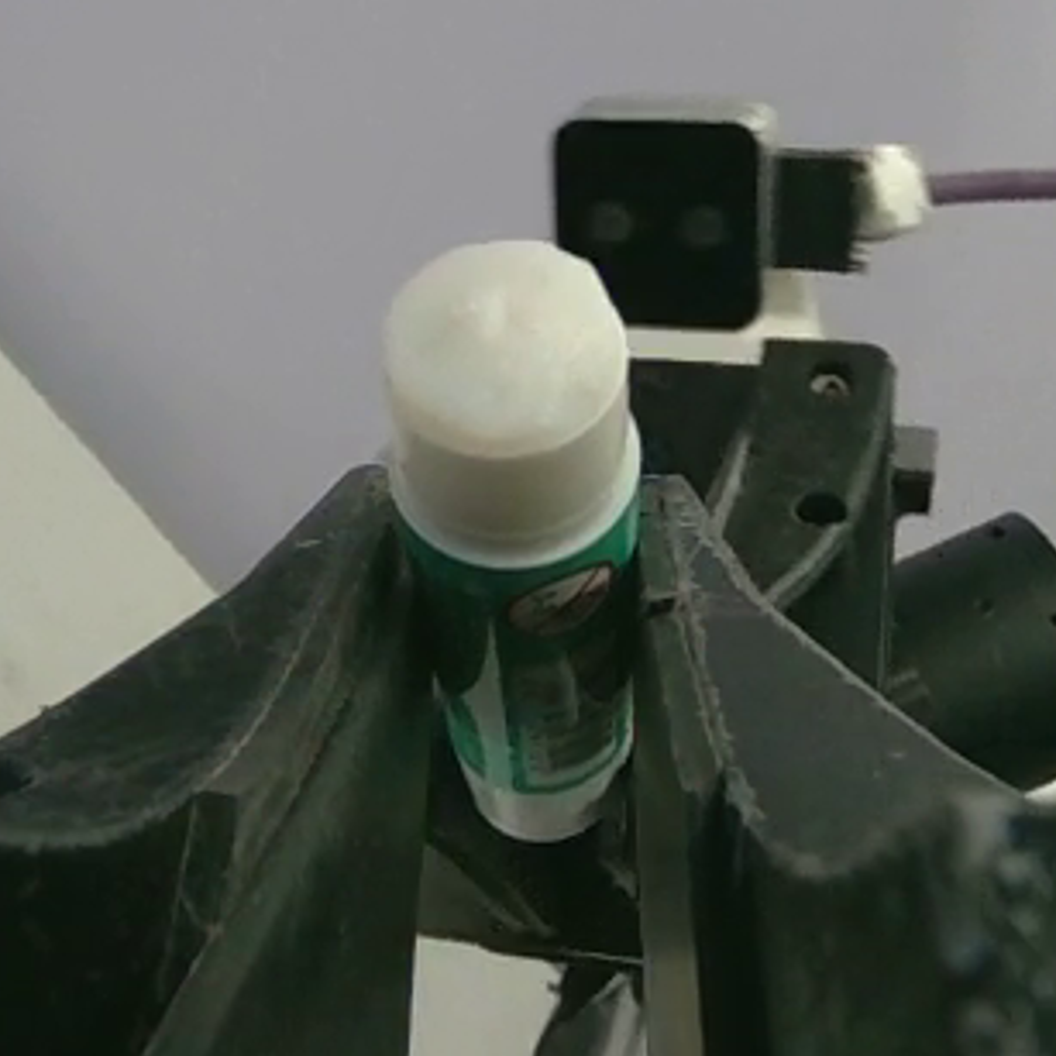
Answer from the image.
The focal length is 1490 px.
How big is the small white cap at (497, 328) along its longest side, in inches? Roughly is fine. 1 in
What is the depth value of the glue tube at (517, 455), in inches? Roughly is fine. 4 in
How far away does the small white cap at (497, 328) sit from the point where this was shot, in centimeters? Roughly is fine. 10 cm
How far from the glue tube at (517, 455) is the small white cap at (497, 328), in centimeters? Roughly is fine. 1 cm
